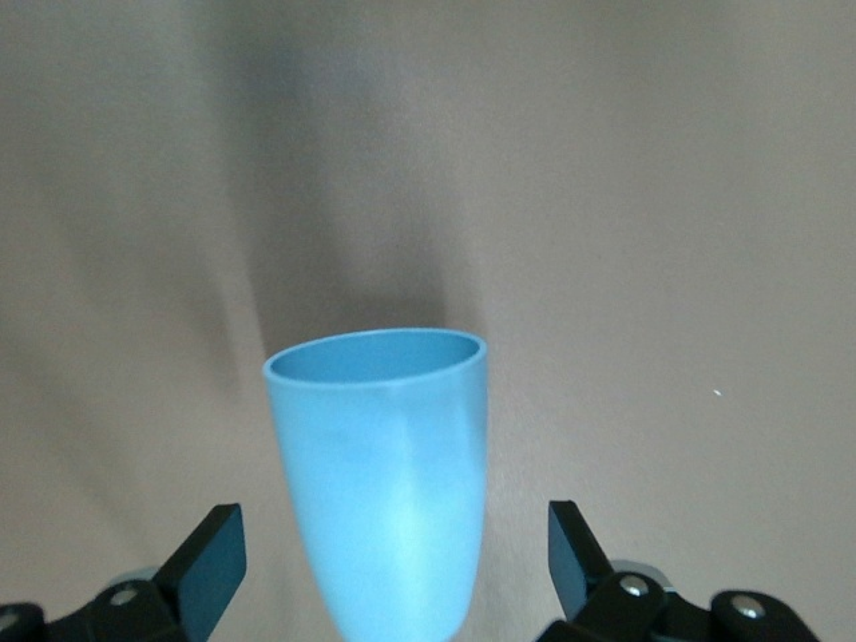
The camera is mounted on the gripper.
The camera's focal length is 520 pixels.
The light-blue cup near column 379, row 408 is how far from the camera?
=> 145 mm
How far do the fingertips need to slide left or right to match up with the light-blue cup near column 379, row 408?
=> left: 4 mm
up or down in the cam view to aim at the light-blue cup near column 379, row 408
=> up
